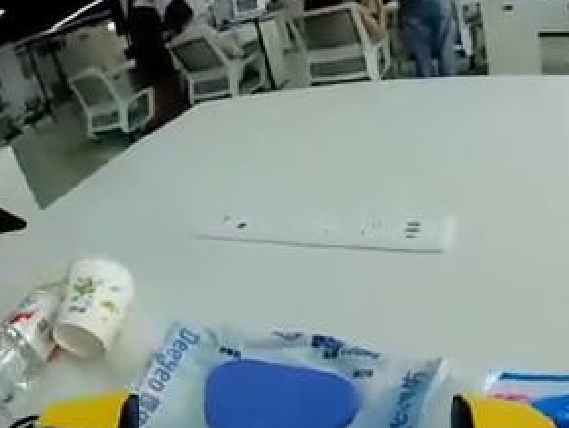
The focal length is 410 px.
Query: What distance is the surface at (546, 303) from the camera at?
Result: Approximately 26.6 centimetres.
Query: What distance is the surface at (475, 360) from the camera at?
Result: Approximately 24.7 centimetres.
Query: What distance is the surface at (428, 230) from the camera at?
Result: Approximately 38.5 centimetres.
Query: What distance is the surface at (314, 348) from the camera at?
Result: Approximately 29.3 centimetres.
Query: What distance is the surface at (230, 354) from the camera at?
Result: Approximately 29.9 centimetres.
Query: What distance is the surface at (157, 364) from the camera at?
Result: Approximately 29.0 centimetres.
